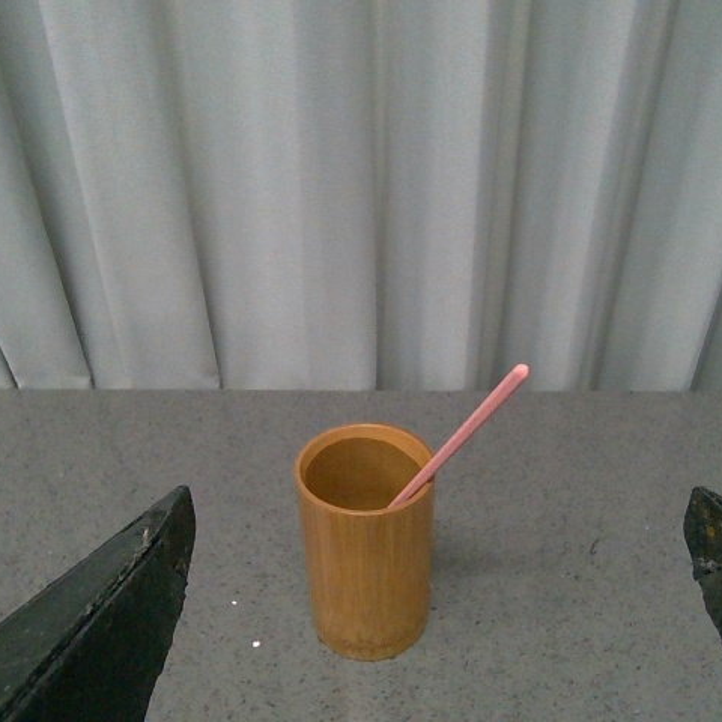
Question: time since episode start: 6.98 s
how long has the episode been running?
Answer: 6.98 s

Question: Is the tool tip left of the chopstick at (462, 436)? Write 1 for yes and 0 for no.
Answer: 1

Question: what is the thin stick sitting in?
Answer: the brown cup

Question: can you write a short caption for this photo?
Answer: a brown wooden-looking cup with a pink stick in it stands on a speckled grey surface in front of a pale curtain.

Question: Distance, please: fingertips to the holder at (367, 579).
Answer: 259 mm

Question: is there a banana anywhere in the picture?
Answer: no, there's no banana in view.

